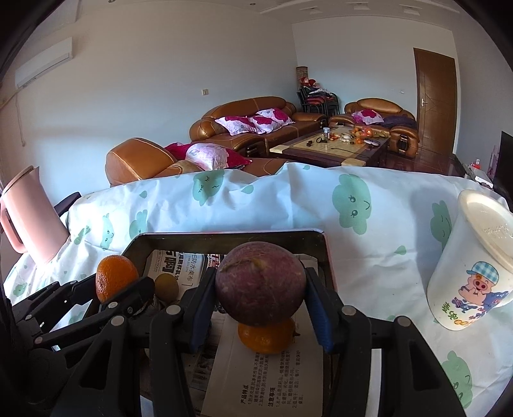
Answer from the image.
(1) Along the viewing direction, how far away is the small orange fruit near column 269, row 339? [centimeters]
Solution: It's 10.8 cm away.
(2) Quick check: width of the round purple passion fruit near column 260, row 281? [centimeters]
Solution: About 4.6 cm across.
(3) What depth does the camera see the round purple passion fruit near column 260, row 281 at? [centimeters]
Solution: Roughly 8.8 cm.
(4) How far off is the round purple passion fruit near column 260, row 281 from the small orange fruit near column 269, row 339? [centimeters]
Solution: I'd say 5.2 cm.
